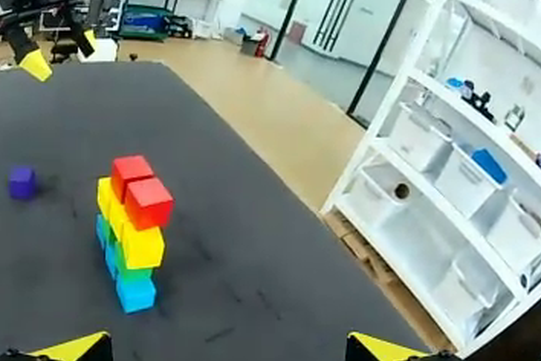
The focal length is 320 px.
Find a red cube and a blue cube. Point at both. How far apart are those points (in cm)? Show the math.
Red cube: pixel (147, 198), depth ≈ 25.4 cm
Blue cube: pixel (136, 292), depth ≈ 28.9 cm
Difference across the image ≈ 8.8 cm
Depth difference = 28.9 − 25.4 = 3.5 cm
Total distance = √(difference across the image² + depth difference²) = √(8.8² + 3.5²) = 9.5 cm
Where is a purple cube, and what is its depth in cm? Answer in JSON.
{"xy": [22, 175], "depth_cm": 33.6}
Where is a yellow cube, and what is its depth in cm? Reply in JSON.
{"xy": [144, 247], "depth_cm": 26.5}
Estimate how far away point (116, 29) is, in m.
3.14
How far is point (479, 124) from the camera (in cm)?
106.2
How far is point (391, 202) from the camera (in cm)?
145.3
